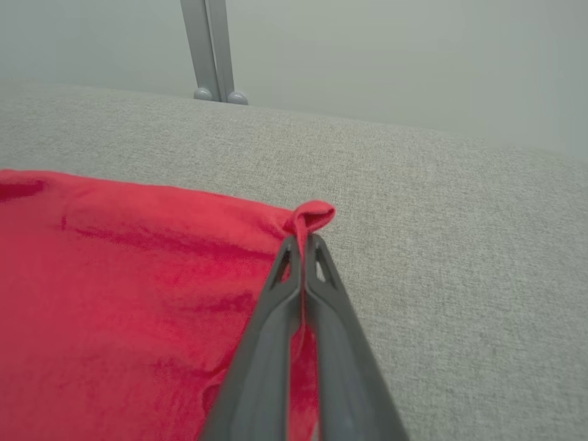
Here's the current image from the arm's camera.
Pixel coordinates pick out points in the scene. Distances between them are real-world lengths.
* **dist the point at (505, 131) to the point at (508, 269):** 49cm
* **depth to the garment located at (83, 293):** 14cm
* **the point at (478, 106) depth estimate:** 52cm
